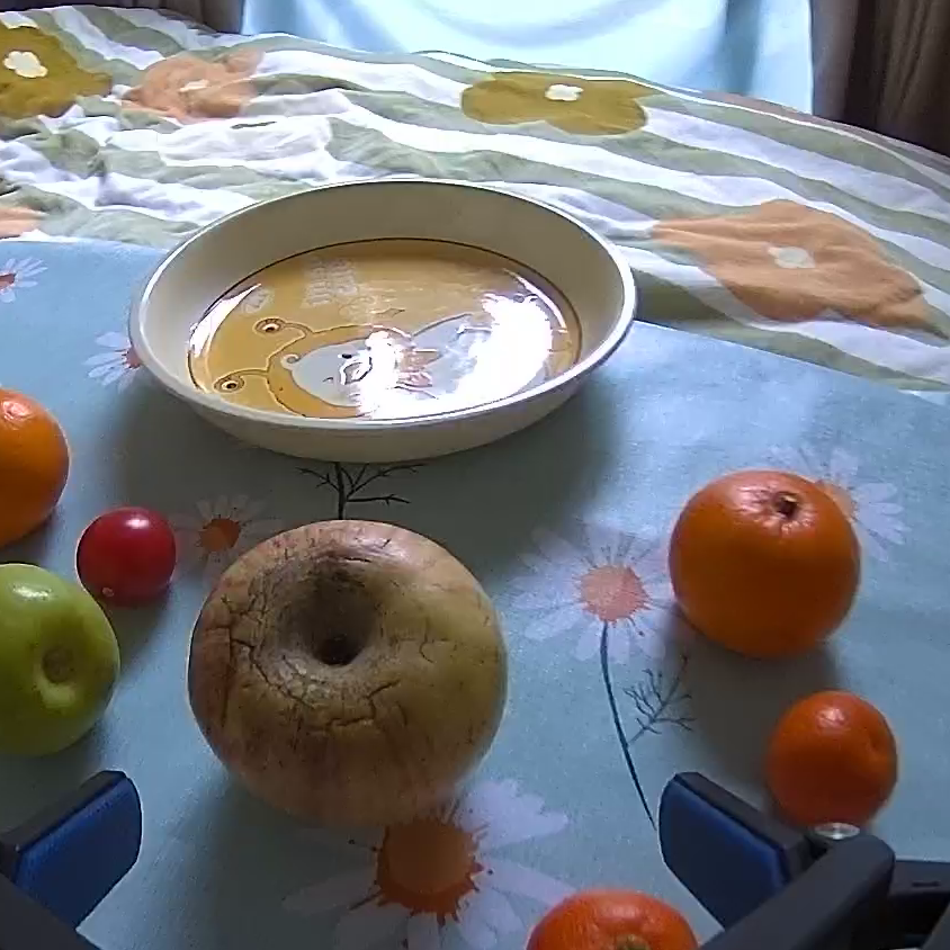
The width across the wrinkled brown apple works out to 0.071 m.
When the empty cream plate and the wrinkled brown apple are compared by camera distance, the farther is the empty cream plate.
